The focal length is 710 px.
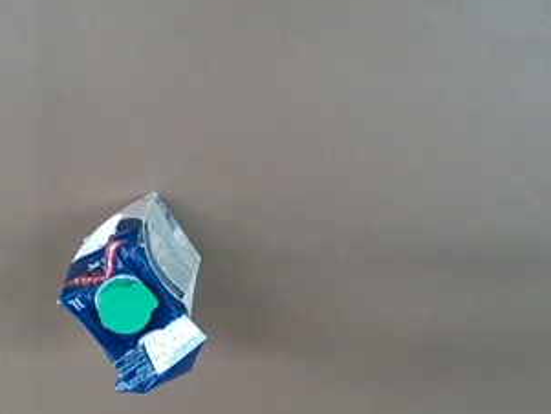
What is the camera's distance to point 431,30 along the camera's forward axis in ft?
1.92

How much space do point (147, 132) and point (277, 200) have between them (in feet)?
0.40

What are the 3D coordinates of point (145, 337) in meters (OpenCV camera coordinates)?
(-0.074, 0.074, 0.393)

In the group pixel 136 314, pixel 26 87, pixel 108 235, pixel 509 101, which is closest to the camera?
pixel 136 314

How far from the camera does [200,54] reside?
0.56 metres

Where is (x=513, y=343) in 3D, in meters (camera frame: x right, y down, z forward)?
(0.204, 0.119, 0.643)

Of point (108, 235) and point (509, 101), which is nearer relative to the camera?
point (108, 235)

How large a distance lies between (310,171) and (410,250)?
110 millimetres

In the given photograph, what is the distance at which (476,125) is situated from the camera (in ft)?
1.98

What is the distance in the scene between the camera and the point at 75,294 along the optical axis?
0.40 m

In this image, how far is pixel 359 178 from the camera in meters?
0.60

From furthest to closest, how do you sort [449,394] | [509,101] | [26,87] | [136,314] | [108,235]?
[449,394]
[509,101]
[26,87]
[108,235]
[136,314]

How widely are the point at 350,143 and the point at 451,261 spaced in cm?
13.4

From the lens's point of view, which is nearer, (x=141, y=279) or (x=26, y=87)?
(x=141, y=279)

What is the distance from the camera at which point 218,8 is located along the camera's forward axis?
0.56 meters

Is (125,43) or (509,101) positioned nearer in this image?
(125,43)

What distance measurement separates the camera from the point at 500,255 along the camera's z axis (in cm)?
62.6

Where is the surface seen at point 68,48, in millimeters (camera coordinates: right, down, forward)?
(-164, -126, 550)

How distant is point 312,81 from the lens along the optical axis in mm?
580

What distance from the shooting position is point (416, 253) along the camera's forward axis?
61.7 cm

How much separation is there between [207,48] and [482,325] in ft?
1.09

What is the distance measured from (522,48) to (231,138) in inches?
9.49

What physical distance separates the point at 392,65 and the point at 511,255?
7.54 inches
